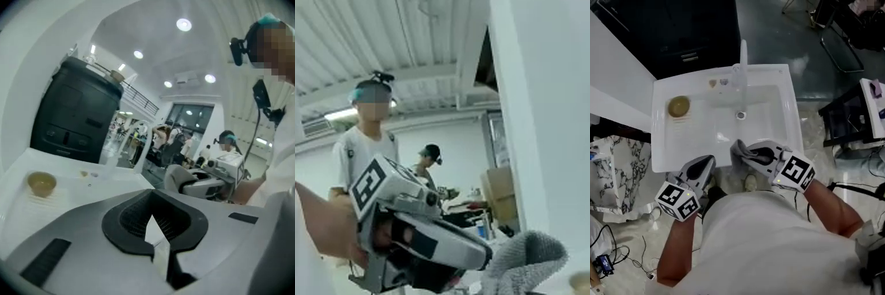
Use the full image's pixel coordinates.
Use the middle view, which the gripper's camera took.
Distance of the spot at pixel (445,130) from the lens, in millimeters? 3775 mm
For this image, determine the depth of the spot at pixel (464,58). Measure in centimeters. 241.5 cm
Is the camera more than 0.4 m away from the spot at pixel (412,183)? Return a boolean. false
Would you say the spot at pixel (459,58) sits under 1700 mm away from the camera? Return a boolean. false
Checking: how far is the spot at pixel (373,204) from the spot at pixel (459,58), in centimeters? 259.7 cm
